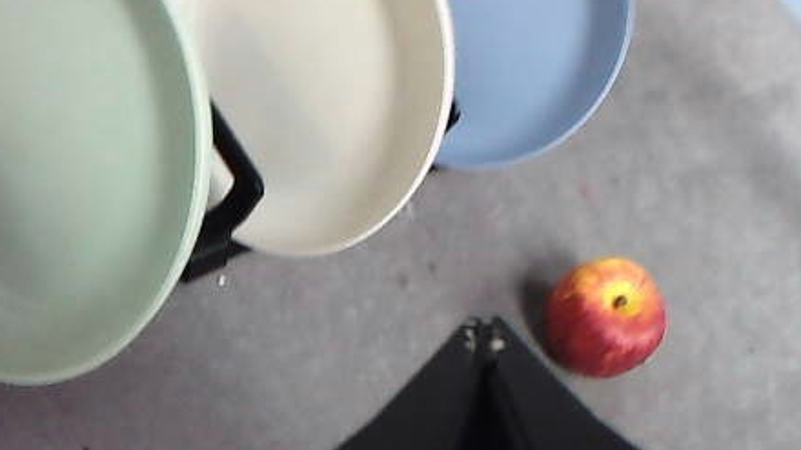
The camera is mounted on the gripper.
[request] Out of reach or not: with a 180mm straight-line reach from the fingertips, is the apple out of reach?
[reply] Yep.
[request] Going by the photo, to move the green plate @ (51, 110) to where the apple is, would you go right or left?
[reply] right
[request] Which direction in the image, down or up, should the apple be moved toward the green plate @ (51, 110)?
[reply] up
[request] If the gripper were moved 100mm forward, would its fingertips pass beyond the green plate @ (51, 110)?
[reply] Nope.
